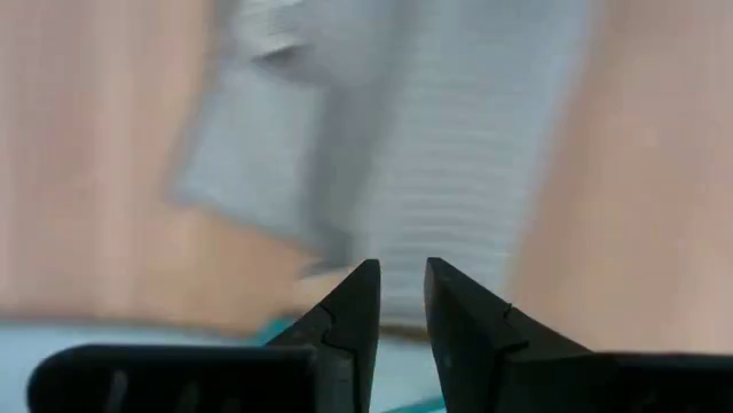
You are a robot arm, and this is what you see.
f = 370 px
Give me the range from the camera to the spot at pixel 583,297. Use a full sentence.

In this image, the depth of the spot at pixel 583,297 is roughly 0.173 m.

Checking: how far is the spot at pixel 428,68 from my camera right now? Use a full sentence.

From the lens, the spot at pixel 428,68 is about 0.164 m away.

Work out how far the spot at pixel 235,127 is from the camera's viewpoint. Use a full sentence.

The spot at pixel 235,127 is at a depth of 0.166 m.

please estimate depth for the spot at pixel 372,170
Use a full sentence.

The spot at pixel 372,170 is at a depth of 0.168 m.

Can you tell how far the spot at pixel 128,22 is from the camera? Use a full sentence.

The distance between the lens and the spot at pixel 128,22 is 0.163 m.

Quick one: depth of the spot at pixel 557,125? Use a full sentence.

The range from the camera to the spot at pixel 557,125 is 0.165 m.

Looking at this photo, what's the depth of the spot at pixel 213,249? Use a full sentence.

The spot at pixel 213,249 lies at roughly 0.170 m from the camera.

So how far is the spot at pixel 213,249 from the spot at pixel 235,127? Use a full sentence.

The straight-line distance between the spot at pixel 213,249 and the spot at pixel 235,127 is 0.056 m.

